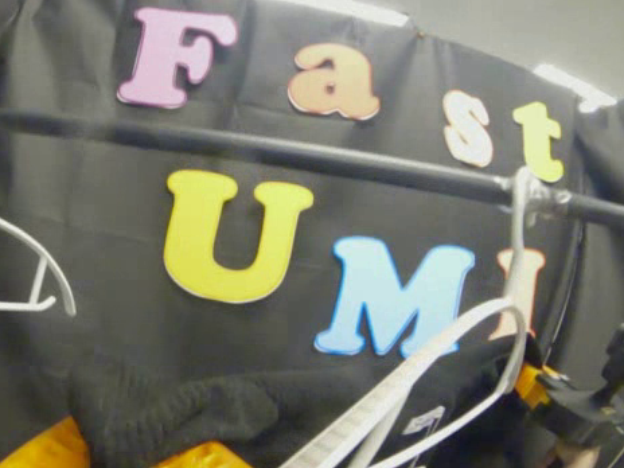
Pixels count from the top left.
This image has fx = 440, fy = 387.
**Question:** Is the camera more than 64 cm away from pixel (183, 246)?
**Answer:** yes

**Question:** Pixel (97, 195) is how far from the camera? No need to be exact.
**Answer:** It's about 87 cm away.

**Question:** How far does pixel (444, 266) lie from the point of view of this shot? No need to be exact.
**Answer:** About 99 cm.

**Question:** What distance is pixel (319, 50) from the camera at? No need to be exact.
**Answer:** Roughly 110 cm from the viewpoint.

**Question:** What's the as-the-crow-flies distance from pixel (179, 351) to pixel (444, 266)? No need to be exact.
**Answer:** It comes to 63 cm.

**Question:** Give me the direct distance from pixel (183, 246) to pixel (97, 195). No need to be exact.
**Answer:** 24 cm

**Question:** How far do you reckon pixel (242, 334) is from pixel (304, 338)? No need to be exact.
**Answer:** It comes to 13 cm.

